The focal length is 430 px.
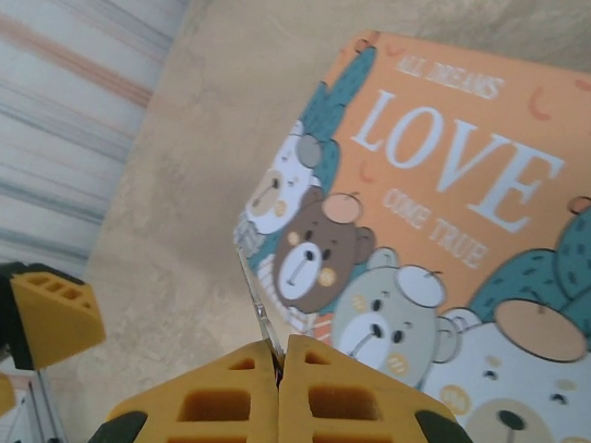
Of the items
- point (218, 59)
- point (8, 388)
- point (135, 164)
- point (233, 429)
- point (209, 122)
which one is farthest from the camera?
point (135, 164)

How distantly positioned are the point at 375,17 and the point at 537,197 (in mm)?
244

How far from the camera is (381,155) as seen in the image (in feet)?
0.555

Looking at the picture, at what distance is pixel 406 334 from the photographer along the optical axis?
0.138 m

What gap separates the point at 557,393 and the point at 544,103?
0.080 m

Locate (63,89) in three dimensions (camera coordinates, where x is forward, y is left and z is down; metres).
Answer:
(0.668, 0.375, -0.214)

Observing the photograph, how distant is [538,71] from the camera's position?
0.131m

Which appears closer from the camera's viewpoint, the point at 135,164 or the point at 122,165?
the point at 135,164

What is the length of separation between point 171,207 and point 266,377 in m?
0.437

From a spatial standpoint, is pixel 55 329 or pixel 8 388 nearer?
pixel 8 388

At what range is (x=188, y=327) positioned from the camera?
382 millimetres

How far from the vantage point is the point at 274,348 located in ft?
0.284

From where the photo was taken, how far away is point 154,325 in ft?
1.419

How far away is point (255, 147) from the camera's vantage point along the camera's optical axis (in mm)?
388

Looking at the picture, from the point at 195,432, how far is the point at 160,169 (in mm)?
530

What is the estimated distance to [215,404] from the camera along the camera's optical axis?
75mm

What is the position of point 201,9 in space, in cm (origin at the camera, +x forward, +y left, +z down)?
(64.4, 14.7, -33.0)

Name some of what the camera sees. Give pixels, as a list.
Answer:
- thin silvery key (258,303)
